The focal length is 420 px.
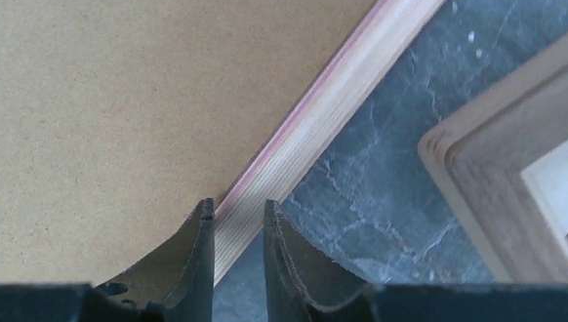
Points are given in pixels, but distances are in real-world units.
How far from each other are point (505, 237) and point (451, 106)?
54mm

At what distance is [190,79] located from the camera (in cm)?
14.9

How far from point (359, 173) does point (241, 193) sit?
2.01 inches

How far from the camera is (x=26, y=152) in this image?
14.4cm

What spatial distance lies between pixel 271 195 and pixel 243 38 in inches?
2.32

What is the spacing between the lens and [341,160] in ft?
0.570

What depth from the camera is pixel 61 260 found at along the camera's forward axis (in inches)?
6.14

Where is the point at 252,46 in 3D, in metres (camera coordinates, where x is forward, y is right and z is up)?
(0.150, -0.012, 0.041)

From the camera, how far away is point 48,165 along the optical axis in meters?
0.146

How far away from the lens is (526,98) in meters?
0.155

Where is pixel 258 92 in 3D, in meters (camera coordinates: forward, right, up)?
(0.154, -0.010, 0.025)

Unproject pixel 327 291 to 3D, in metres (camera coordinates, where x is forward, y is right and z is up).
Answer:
(0.073, 0.007, -0.022)

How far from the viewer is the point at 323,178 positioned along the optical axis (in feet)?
0.572

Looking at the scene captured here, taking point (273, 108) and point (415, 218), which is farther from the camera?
point (415, 218)

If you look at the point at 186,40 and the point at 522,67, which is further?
the point at 522,67

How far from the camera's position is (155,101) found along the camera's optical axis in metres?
0.148

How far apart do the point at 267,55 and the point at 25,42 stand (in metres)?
0.084

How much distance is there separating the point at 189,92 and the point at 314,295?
10.0 centimetres

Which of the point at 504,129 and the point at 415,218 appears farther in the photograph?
the point at 415,218

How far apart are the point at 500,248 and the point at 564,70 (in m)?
0.067

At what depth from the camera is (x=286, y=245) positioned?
9.9cm
